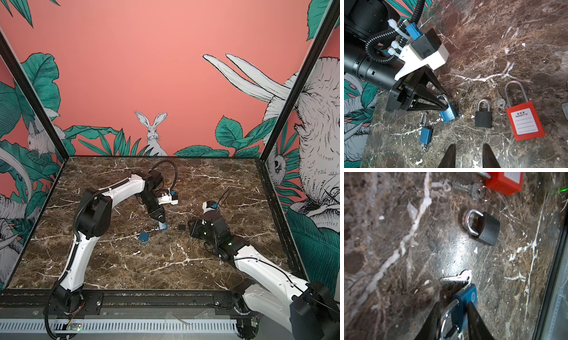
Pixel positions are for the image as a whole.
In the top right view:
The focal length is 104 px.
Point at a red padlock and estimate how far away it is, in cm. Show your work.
Location: (525, 120)
Edges: (513, 80), (530, 138)
Apparent size = √((530 − 513)² + (138 − 80)²) = 60 px
True size ≈ 9.1 cm
Depth = focal length × true size ÷ apparent size = 104 × 9.1 ÷ 60 = 15.8 cm
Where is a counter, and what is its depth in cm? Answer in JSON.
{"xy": [529, 34], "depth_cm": 19.2}
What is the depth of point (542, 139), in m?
0.15
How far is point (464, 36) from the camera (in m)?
0.29
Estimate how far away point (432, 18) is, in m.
0.42
